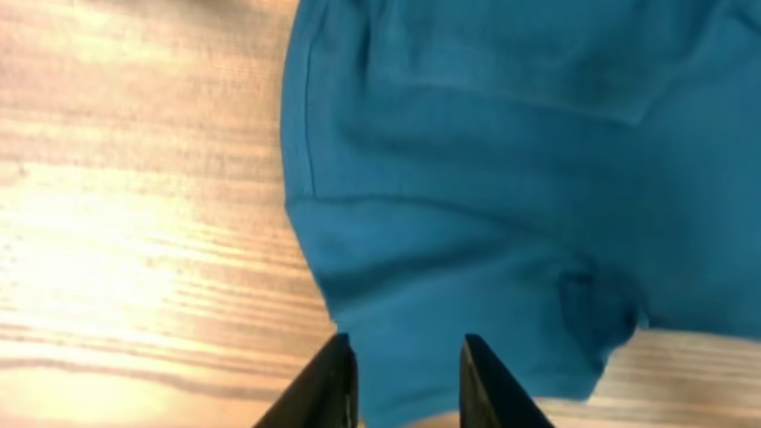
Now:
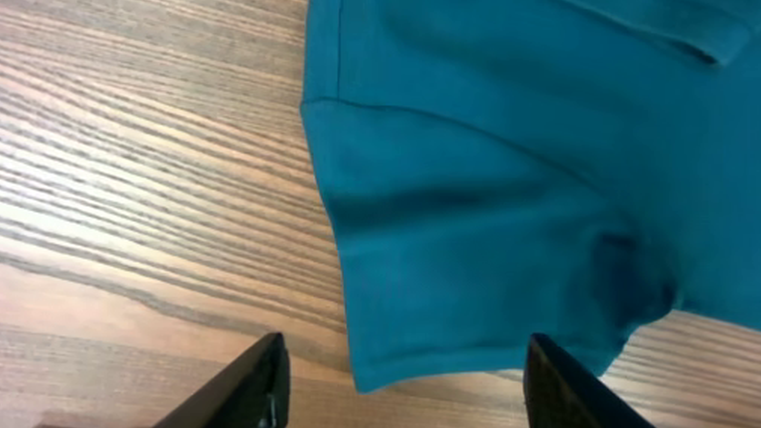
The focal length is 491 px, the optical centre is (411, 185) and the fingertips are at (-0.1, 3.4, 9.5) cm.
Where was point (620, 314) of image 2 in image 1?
[593, 340]
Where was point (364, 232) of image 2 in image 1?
[357, 300]
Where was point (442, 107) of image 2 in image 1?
[404, 190]
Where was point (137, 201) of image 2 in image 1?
[159, 300]
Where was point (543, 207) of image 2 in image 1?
[506, 257]
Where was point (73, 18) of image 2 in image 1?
[93, 163]
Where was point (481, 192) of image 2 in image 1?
[450, 253]
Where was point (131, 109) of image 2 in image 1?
[147, 226]
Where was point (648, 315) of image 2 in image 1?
[615, 338]
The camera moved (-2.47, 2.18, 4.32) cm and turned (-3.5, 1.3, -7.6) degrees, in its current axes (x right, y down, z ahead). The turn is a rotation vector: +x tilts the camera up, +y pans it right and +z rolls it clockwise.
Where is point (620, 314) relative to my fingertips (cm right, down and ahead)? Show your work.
Match in image 1: (593, 340)
Lens distortion: small
With the camera's turn undone = (593, 340) rotated by (3.5, -1.3, 7.6) degrees = (558, 328)
Parallax in x = 558 − 620 = -62 px
Pixels from centre = 558 − 411 = 147 px
Depth = (focal length × move right − pixels from centre × move ahead) / parallax = (491 × (-2.47) − 147 × 4.32) / (-62) = (-1212.77 − 635.04) / (-62) = -1847.81 / (-62) = 29.8 cm
Right of the camera = (x − centre x) × depth / focal length = (620 − 411) × 29.8 / 491 = 12.7 cm
Down from the camera = (y − centre y) × depth / focal length = (314 − 185) × 29.8 / 491 = 7.8 cm
From the fingertips = (right, down, depth) − fingertips = (12.7, 7.8, 29.8) − (-0.1, 3.4, 9.5) = (12.8, 4.4, 20.3) cm
Between the fingers? no
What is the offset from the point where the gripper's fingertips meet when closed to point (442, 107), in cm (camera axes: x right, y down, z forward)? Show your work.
Match in image 1: (404, 190)
Lens distortion: small
With the camera's turn undone = (404, 190) rotated by (3.5, -1.3, 7.6) degrees = (394, 158)
Parallax in y = 158 − 107 = 51 px
Pixels from centre = 158 − 185 = -27 px
Depth = (focal length × move down − pixels from centre × move ahead) / parallax = (491 × 2.18 − (-27) × 4.32) / 51 = (1070.38 − (-116.64)) / 51 = 1187.02 / 51 = 23.3 cm
Right of the camera = (x − centre x) × depth / focal length = (442 − 411) × 23.3 / 491 = 1.5 cm
Down from the camera = (y − centre y) × depth / focal length = (107 − 185) × 23.3 / 491 = -3.7 cm
From the fingertips = (right, down, depth) − fingertips = (1.5, -3.7, 23.3) − (-0.1, 3.4, 9.5) = (1.6, -7.1, 13.8) cm
Between the fingers? no
